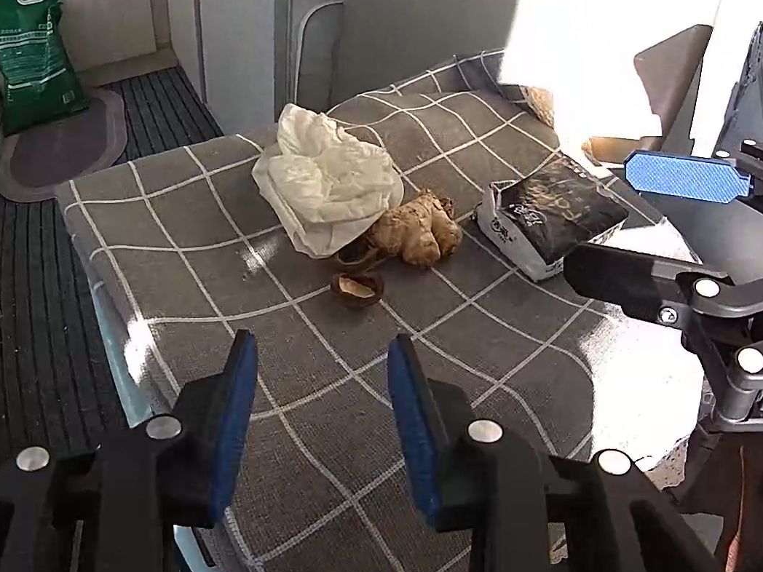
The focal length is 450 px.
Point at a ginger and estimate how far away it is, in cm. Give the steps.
Position in the image: (419, 230)
Edges: (400, 206), (436, 261)
Apparent span = √((436 - 400)² + (261 - 206)²) = 66 px
Physical span ≈ 2.9 cm
Depth = focal length · physical span / apparent span = 450 · 2.9 / 66 = 19.8 cm
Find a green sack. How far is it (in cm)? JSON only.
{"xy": [39, 82], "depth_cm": 101.6}
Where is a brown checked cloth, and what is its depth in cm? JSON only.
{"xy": [193, 259], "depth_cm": 18.0}
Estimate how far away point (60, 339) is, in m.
0.633
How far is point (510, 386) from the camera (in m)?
0.138
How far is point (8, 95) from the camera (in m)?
0.990
